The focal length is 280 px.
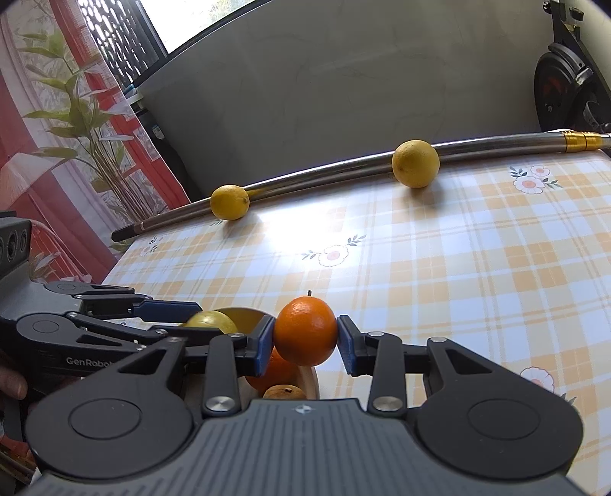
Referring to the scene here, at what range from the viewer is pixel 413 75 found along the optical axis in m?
1.02

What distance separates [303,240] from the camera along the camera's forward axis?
32.7cm

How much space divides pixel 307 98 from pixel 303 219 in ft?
3.66

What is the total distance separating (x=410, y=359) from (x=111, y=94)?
1146 mm

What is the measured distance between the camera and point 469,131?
1.11m

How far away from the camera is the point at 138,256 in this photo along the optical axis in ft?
1.65

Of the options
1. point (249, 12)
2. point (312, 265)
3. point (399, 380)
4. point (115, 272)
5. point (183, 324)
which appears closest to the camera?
point (399, 380)

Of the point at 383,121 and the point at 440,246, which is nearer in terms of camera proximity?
the point at 440,246

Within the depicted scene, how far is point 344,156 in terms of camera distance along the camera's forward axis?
140.5 cm

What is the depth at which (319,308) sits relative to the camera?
13.2cm

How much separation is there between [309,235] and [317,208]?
53 millimetres

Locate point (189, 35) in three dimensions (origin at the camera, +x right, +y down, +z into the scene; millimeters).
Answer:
(-654, -1248, 1194)

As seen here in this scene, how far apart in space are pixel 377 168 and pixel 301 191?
0.12 meters

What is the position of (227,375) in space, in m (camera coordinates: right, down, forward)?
(-0.021, 0.034, 0.071)

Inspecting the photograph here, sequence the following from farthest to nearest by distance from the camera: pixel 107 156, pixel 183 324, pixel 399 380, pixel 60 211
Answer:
pixel 107 156
pixel 60 211
pixel 183 324
pixel 399 380

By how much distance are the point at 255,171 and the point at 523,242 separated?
1.54m

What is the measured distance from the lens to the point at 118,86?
2.468 feet

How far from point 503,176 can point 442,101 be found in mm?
1071

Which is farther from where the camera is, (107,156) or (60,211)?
(107,156)

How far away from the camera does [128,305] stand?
0.20 metres

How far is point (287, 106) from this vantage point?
1.28 meters

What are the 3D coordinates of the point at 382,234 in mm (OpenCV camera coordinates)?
(80, -18, 281)

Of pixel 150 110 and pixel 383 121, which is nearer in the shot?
pixel 383 121
